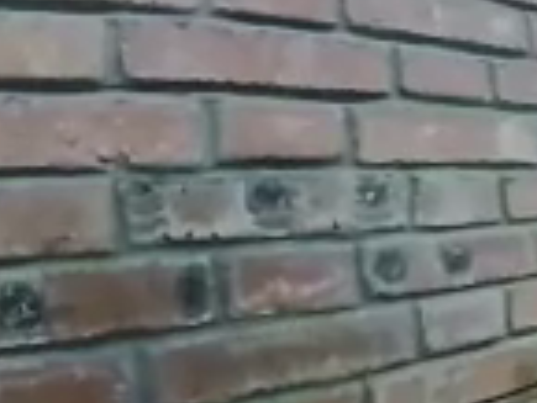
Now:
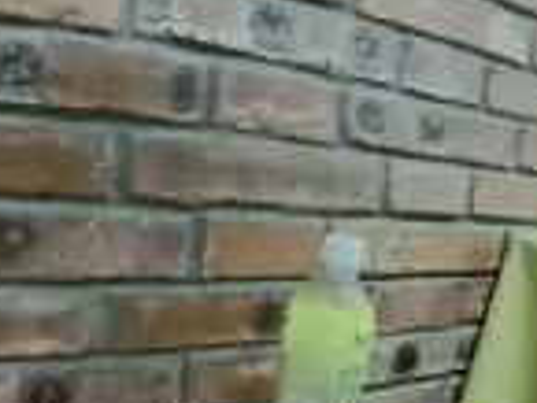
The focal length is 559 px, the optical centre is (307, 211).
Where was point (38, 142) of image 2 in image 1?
[54, 379]
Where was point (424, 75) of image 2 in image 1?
[437, 207]
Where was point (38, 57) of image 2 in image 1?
[37, 294]
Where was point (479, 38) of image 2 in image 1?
[488, 151]
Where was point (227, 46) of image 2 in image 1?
[229, 235]
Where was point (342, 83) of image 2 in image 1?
[354, 239]
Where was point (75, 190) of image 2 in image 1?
out of view
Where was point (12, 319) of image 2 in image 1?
out of view
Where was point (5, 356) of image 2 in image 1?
out of view
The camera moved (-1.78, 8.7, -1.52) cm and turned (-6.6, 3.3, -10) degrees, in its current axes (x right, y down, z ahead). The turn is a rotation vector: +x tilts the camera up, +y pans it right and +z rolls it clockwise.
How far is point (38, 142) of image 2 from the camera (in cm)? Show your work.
Same point in image 1: (54, 379)
Lens distortion: too large to triangulate
Depth by eye ≈ 36.0 cm
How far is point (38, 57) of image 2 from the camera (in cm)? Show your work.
Same point in image 1: (37, 294)
Lens distortion: too large to triangulate
Depth by eye ≈ 35.2 cm
